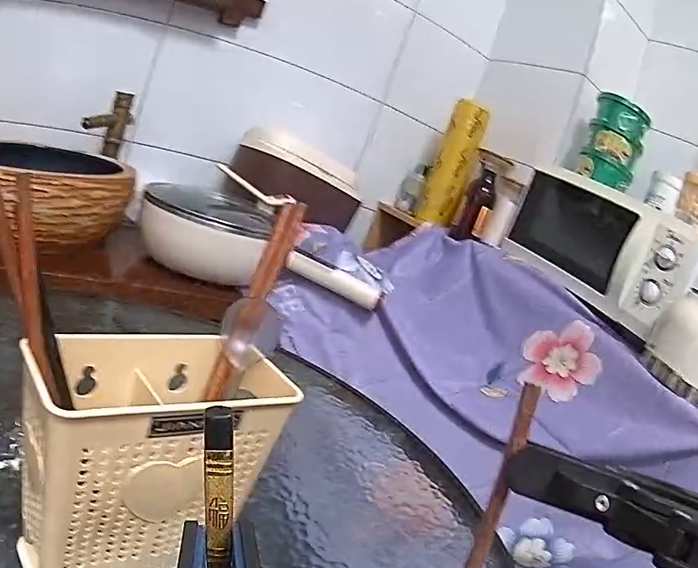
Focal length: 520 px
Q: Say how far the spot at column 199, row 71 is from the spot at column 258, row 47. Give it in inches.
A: 6.2 in
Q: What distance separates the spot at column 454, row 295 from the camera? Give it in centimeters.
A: 111.2 cm
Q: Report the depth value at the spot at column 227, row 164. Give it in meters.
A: 1.245 m
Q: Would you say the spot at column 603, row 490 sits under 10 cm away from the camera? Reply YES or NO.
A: NO
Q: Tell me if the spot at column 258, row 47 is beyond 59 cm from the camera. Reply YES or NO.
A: YES
